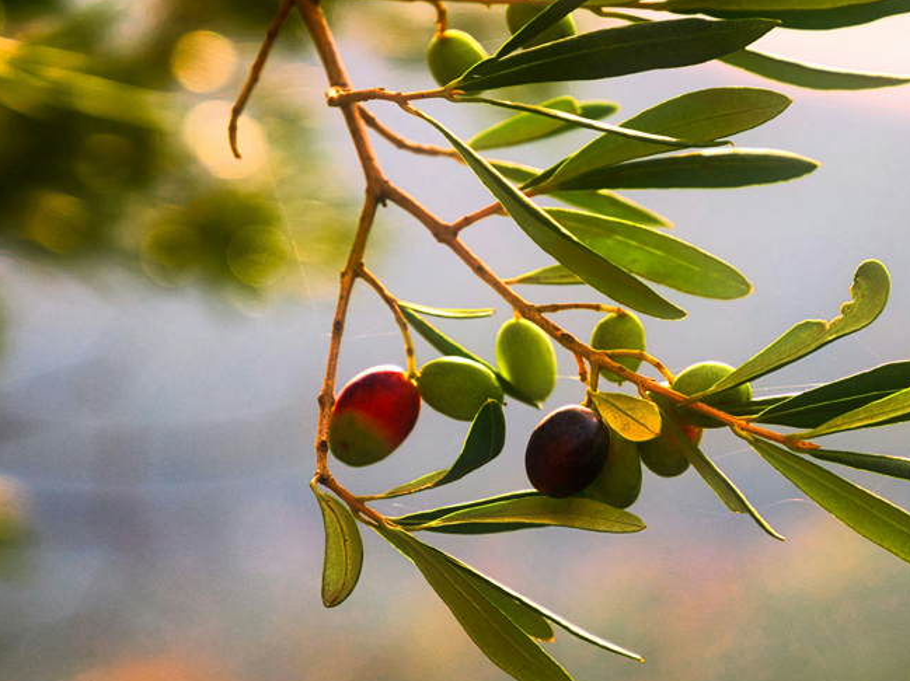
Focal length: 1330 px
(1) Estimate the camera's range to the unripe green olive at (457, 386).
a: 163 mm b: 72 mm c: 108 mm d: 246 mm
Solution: d
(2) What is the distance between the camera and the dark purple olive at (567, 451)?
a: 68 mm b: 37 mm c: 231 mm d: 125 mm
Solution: c
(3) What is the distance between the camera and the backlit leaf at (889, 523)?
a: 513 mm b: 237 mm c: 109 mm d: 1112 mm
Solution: b
